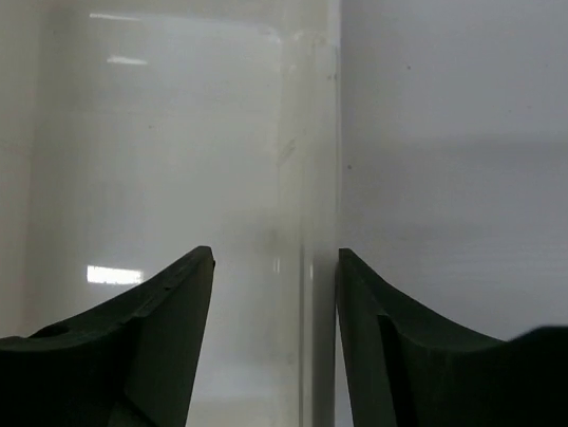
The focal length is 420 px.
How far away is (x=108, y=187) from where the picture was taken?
203 mm

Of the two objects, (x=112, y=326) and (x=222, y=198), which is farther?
(x=222, y=198)

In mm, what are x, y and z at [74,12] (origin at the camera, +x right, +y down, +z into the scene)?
(-105, -101, 204)

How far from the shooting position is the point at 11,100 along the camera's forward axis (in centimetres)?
19.2

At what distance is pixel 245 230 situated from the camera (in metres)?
0.21

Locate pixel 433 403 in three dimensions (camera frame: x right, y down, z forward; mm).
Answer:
(19, 25, 54)

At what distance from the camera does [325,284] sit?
0.14 metres

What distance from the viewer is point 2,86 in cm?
18.8

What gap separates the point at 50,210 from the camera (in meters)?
0.20

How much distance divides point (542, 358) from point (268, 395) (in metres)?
0.20

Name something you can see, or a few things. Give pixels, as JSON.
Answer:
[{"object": "white tray", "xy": [317, 112]}]

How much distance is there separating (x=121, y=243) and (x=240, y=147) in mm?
76

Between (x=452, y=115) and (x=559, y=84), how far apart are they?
0.07 meters

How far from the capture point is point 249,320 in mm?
214

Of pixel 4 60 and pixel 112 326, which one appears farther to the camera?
pixel 4 60

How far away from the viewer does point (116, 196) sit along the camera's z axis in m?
0.20

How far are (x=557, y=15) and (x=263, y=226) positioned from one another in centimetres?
21.7

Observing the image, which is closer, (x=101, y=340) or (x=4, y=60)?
(x=101, y=340)
